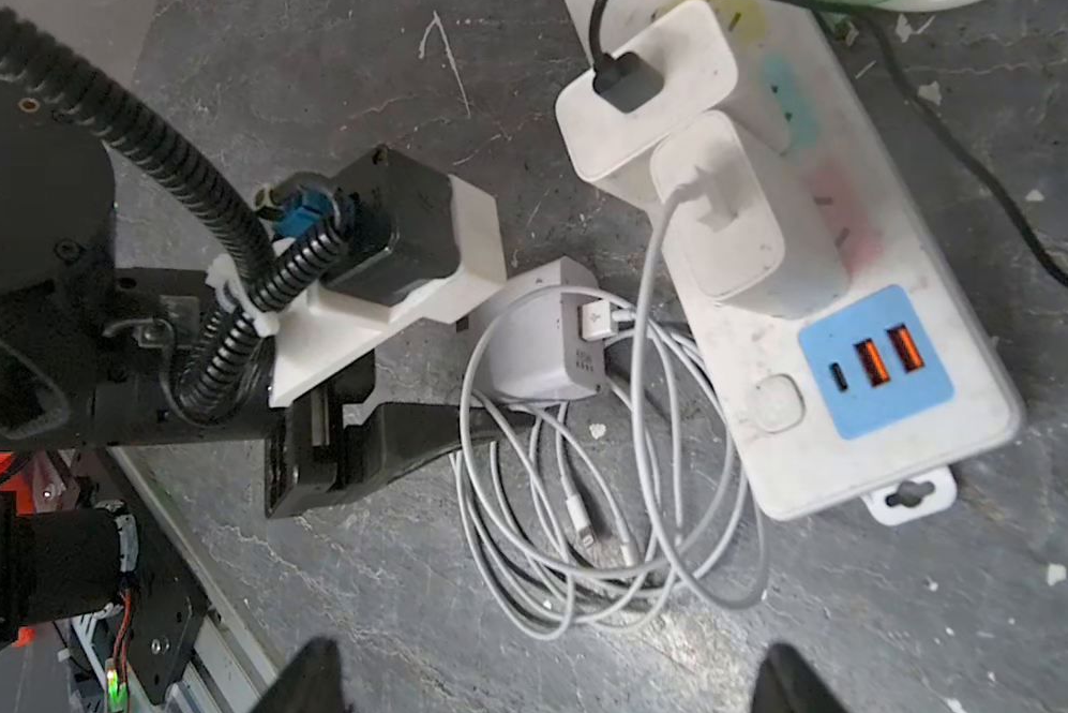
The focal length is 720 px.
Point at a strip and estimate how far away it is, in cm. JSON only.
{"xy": [933, 418], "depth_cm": 20.2}
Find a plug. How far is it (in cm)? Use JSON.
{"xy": [542, 343], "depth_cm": 28.7}
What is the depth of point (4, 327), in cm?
17.1
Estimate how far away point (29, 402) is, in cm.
20.9
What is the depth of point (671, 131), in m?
0.200
